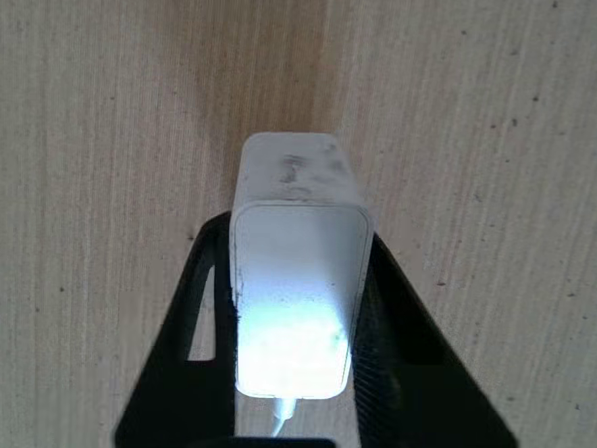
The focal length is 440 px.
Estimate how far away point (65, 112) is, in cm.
15.7
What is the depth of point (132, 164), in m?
0.16
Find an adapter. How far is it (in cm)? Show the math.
Pixel: (298, 270)
Endpoints: (230, 277), (365, 277)
Size in pixels = 365 - 230 = 135 px
Real size: about 3.0 cm
Depth = focal length * real size / size in pixels = 440 * 3.0 / 135 = 9.8 cm
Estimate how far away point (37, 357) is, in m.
0.17
